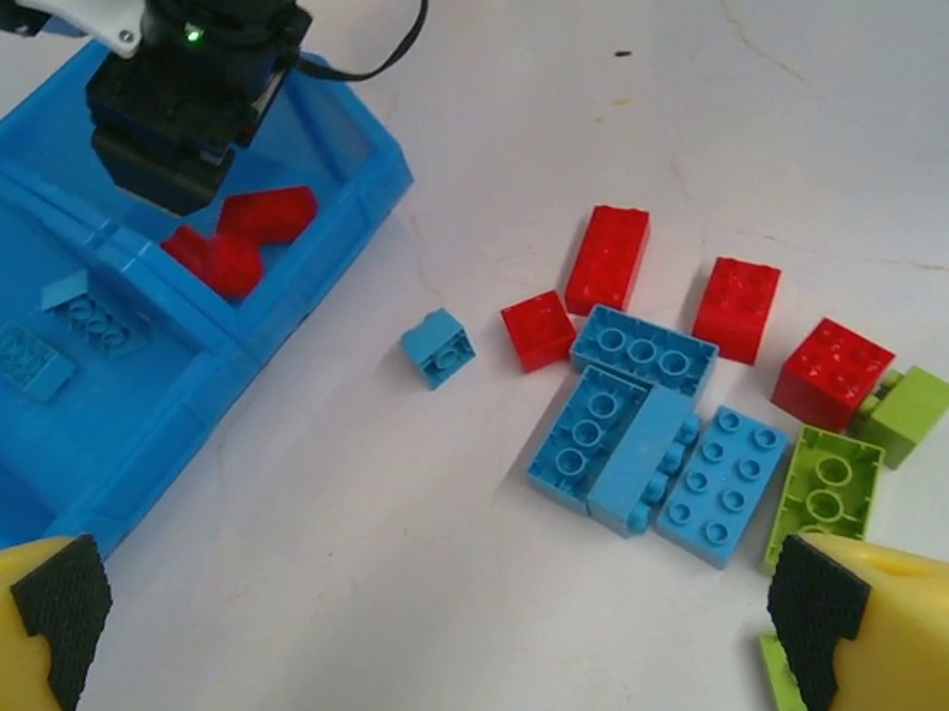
Input: the green brick at (895, 418) vs the light blue brick at (602, 406), which is further away
Output: light blue brick
Input: I'm curious how long the green brick at (895, 418) is. Measure in cm. Number only.
Output: 3.5
